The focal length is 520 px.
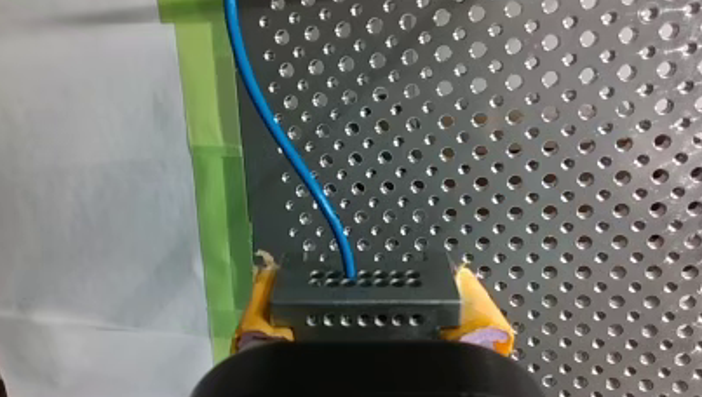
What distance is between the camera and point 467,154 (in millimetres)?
327

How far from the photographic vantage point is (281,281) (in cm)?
12.6

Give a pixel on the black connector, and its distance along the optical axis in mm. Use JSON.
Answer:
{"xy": [368, 307], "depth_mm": 118}

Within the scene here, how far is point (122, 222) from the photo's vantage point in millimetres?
416

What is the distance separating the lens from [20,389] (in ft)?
1.721

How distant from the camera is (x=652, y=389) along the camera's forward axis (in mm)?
339

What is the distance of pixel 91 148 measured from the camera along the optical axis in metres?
0.404

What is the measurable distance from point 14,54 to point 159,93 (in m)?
0.123

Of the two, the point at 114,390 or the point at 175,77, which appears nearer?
the point at 175,77

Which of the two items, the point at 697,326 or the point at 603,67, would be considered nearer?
the point at 603,67

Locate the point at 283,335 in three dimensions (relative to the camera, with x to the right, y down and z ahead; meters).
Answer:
(-0.016, 0.032, 0.120)

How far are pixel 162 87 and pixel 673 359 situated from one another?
0.383m

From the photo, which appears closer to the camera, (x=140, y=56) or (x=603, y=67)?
(x=603, y=67)

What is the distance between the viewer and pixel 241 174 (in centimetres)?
37.0

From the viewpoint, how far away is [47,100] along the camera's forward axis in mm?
401

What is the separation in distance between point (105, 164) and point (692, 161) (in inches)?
15.59

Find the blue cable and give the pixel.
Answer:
[276, 136]

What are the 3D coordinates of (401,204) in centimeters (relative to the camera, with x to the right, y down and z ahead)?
(3.4, 0.4, 34.8)

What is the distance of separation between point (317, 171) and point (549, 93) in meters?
0.152
